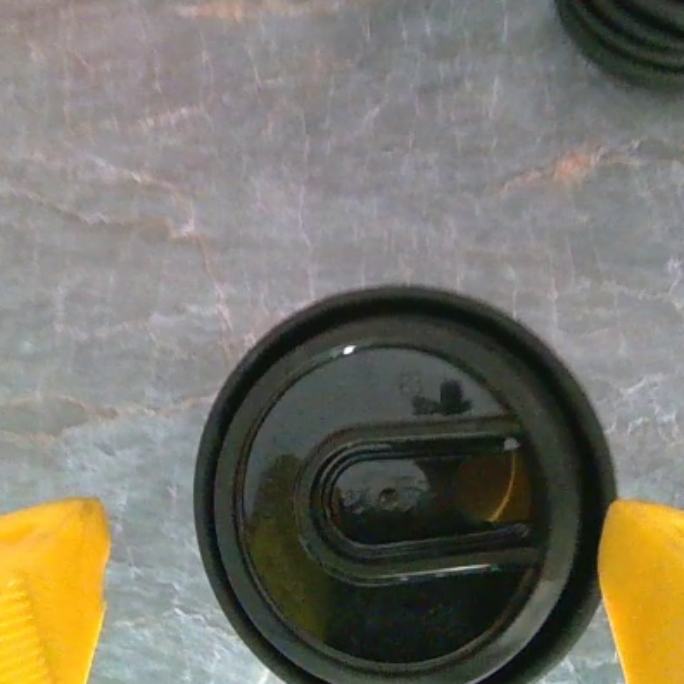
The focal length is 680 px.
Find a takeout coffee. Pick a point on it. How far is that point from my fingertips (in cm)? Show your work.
Where the fingertips would meet: pixel (356, 533), depth ~ 9.3 cm
Takeout coffee: pixel (403, 560), depth ~ 12.6 cm
Forward = object depth - fingertip depth = 12.6 - 9.3 = 3.3 cm
Right of the fingertips ~ 0.9 cm
Down from the fingertips ~ 1.8 cm
Straight-line distance = sqrt(forward**2 + right**2 + down**2) = sqrt(3.3**2 + 0.9**2 + 1.8**2) = 3.9 cm
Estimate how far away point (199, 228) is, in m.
0.28
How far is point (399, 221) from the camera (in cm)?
26.6
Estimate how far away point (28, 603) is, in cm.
7.1
